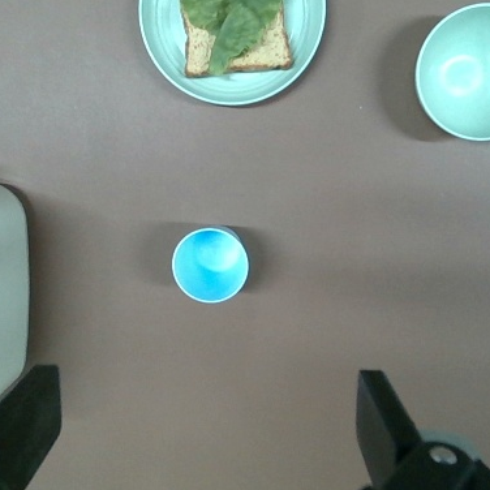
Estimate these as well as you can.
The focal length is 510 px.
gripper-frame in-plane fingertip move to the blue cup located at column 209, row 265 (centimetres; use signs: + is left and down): [2.8, 4.4]
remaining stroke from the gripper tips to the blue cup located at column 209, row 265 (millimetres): 425
